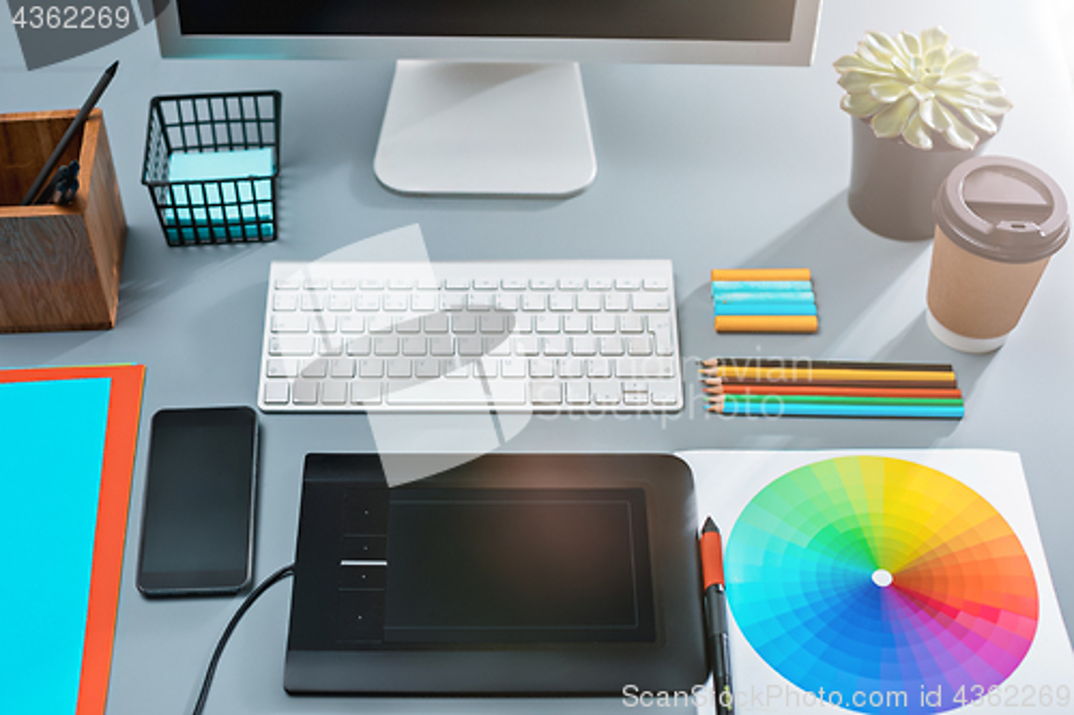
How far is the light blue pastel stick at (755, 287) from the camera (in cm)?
91.2
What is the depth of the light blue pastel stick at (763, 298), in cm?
90.3
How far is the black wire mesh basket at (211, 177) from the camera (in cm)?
96.0
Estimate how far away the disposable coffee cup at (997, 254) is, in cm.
80.7
